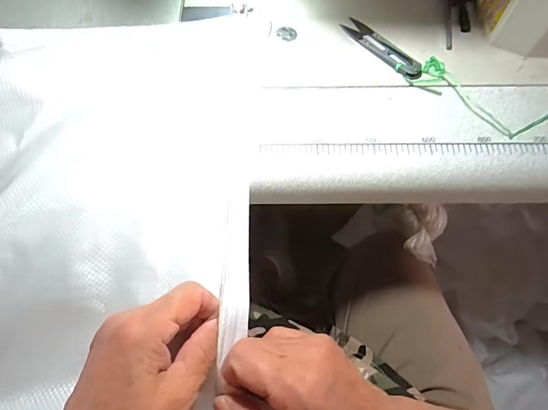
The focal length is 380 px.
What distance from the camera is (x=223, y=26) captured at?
397mm

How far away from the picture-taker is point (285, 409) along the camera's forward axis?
0.193 metres

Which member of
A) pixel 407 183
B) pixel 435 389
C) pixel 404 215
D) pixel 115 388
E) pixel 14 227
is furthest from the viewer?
pixel 404 215

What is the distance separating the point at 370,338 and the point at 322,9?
371 mm

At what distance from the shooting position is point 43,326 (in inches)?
10.23

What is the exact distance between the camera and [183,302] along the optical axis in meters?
0.216

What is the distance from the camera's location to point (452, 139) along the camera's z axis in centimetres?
33.7

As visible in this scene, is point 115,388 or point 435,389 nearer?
point 115,388

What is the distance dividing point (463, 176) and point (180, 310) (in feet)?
0.847

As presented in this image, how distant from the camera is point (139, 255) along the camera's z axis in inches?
10.75

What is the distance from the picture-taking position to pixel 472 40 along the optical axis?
38.8 centimetres

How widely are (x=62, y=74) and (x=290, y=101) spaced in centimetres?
19.5

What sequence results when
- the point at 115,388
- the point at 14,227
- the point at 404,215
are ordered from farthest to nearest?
the point at 404,215, the point at 14,227, the point at 115,388

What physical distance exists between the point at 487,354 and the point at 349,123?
482 millimetres

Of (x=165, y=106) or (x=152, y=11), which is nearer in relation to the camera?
(x=165, y=106)

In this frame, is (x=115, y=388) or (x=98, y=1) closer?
(x=115, y=388)

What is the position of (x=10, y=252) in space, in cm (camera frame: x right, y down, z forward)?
(-17.9, 3.3, 25.9)

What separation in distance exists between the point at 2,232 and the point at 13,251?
0.015 meters

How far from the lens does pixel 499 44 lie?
1.249ft

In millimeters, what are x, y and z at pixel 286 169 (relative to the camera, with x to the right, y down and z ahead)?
(11, -31, 330)

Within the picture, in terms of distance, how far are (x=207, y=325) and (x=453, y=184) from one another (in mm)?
238

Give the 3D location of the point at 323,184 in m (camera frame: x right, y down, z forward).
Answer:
(0.044, -0.018, 0.332)

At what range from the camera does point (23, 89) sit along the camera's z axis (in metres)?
0.290
